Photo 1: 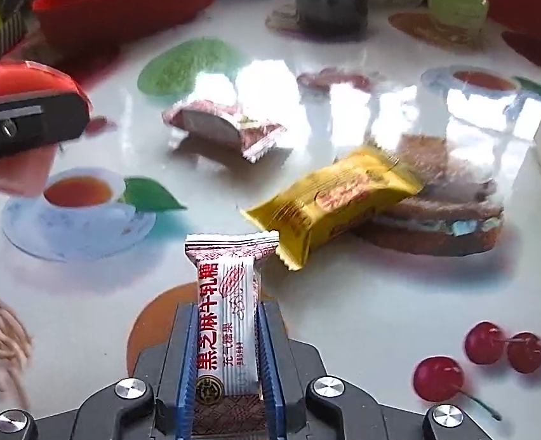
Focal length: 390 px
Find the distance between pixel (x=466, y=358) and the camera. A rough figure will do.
133 mm
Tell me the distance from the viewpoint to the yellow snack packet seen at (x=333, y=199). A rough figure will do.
163 mm
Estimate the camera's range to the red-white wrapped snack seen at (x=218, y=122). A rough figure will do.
209 mm
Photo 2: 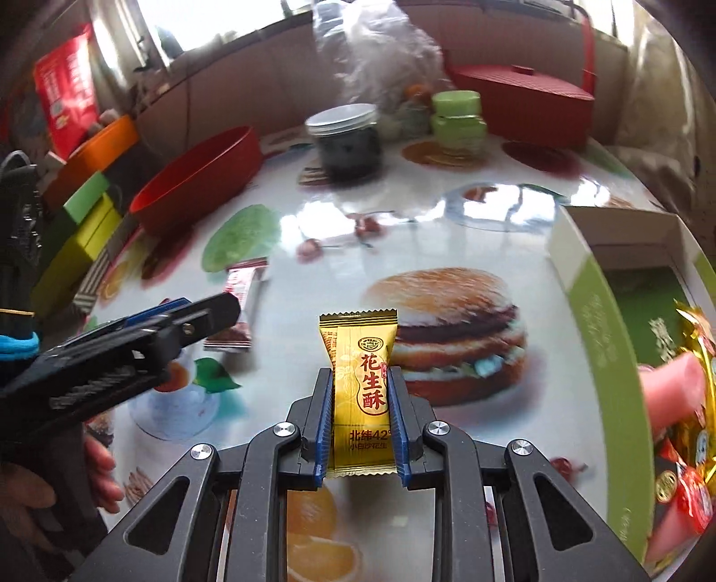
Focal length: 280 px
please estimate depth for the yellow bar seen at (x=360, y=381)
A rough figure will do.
110 mm
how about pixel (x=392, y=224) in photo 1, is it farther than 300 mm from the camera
No
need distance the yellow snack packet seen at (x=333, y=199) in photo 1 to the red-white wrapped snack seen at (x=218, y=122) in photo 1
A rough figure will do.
84 mm
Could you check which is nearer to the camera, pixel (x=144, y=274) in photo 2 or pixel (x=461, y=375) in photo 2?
Pixel (x=461, y=375) in photo 2
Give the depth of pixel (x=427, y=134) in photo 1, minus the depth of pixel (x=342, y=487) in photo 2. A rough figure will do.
107 mm
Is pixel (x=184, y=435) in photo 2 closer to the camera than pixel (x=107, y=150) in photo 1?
Yes
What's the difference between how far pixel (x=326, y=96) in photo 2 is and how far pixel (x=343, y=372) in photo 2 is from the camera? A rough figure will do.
271 mm
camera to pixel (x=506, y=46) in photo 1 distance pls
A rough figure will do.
281 mm
